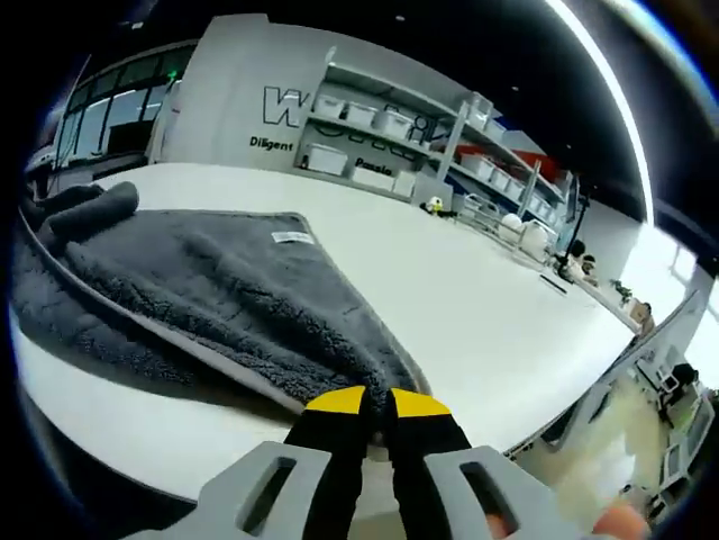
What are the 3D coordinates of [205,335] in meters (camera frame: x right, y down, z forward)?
(-0.096, 0.032, 0.110)

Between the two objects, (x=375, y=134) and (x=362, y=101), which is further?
(x=362, y=101)

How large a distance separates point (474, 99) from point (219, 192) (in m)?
2.907

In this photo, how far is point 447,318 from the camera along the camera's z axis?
227mm

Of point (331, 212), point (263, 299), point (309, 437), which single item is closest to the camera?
point (309, 437)

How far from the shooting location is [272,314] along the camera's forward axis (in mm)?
136

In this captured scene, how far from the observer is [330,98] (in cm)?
177.0

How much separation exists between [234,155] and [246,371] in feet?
9.454

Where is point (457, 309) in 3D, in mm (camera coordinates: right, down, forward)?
(96, 33, 252)

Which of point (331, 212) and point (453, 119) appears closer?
point (331, 212)

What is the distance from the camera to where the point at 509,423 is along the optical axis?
0.391 ft

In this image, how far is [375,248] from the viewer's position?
1.171ft

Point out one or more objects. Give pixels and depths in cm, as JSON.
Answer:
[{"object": "towel", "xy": [202, 286], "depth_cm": 14.3}, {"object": "table", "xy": [472, 304], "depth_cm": 28.0}]

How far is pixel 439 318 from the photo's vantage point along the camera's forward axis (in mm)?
224

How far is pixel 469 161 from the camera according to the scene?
8.616ft

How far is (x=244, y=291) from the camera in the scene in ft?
0.473

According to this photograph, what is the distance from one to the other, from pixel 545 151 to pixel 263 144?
479.1 cm

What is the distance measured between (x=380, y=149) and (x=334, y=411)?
2.993 m
